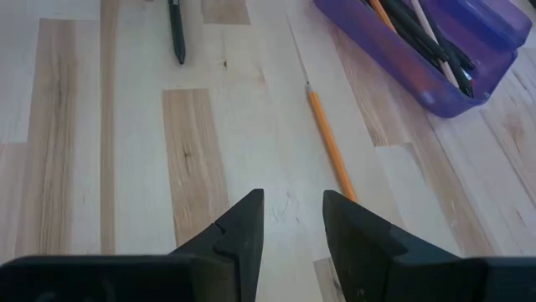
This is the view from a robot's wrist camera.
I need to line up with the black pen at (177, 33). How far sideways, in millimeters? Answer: 92 millimeters to the left
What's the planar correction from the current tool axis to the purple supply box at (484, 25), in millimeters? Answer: 243 millimeters to the right, then 84 millimeters up
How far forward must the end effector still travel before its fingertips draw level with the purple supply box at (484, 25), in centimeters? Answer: 25.5 centimeters
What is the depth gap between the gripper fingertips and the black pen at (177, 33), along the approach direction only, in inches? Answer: 6.5 inches
